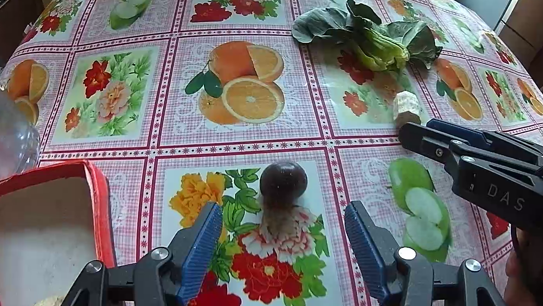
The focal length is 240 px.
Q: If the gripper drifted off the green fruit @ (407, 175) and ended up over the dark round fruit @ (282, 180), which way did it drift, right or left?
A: left
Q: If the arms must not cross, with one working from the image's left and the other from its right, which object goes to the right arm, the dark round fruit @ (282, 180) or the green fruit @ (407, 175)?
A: the green fruit
